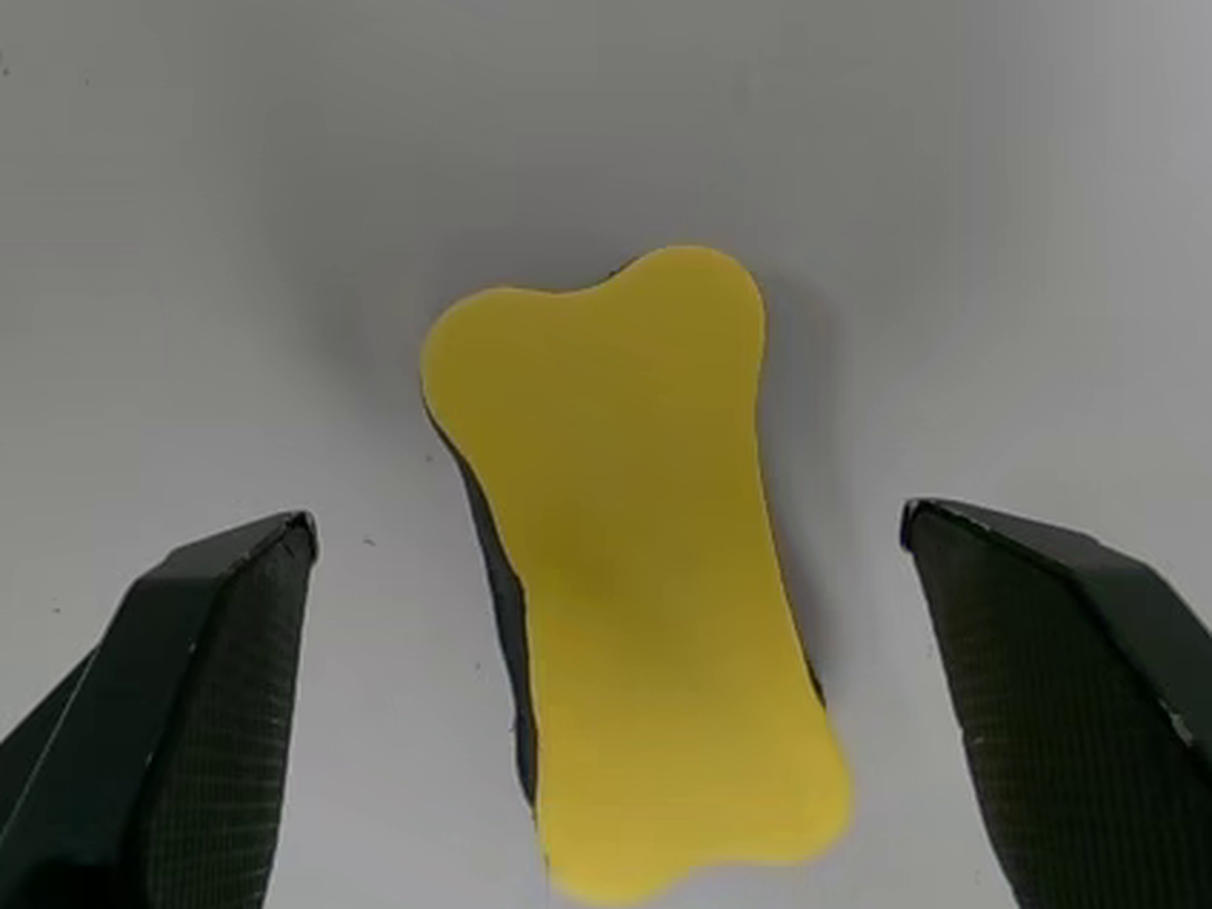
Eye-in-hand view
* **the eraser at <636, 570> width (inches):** 1.2
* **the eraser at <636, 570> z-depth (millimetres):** 121
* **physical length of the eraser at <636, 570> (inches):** 2.6
